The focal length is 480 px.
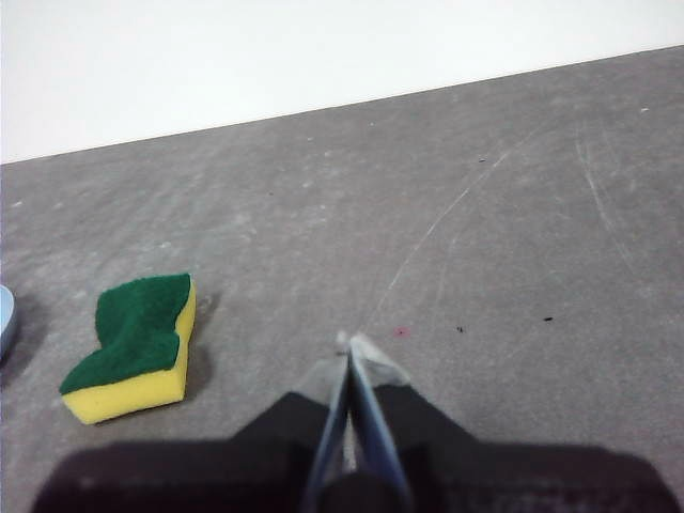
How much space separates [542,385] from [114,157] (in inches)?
27.63

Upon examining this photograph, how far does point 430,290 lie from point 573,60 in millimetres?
553

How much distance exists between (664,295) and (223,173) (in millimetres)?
482

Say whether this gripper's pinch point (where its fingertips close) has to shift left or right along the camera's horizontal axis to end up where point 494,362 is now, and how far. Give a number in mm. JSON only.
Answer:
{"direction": "right", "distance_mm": 82}

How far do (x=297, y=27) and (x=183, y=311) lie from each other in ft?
1.713

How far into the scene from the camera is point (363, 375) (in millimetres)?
104

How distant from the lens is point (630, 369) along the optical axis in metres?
0.255

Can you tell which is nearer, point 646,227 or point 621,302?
point 621,302

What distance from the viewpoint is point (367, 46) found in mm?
709

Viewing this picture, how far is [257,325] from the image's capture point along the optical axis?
342 mm

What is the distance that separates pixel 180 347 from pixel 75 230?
0.326 m

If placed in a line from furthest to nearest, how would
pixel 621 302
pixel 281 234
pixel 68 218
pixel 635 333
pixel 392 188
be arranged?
1. pixel 68 218
2. pixel 392 188
3. pixel 281 234
4. pixel 621 302
5. pixel 635 333

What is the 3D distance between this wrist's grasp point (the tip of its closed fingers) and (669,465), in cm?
17.3

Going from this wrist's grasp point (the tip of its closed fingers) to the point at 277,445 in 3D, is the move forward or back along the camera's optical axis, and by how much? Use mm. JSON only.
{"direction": "back", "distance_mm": 77}

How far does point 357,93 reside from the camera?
746 mm

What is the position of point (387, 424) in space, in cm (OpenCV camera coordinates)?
(0.6, 3.0, 8.4)

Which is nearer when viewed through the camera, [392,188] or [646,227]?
[646,227]

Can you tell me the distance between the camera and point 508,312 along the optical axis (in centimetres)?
30.6

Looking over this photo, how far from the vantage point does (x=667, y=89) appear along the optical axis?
56.4 cm

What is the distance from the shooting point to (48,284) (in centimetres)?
44.5

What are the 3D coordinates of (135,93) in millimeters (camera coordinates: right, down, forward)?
(-337, -253, 759)

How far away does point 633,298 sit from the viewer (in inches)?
11.70

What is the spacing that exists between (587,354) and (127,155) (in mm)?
695

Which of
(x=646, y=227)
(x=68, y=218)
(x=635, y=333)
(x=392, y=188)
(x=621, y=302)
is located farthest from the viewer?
(x=68, y=218)

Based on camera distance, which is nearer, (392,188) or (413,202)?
(413,202)

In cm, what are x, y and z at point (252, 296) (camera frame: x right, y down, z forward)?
(-7.5, 3.2, 37.1)

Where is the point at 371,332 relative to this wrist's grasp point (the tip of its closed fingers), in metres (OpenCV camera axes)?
(0.014, 0.025, 0.181)
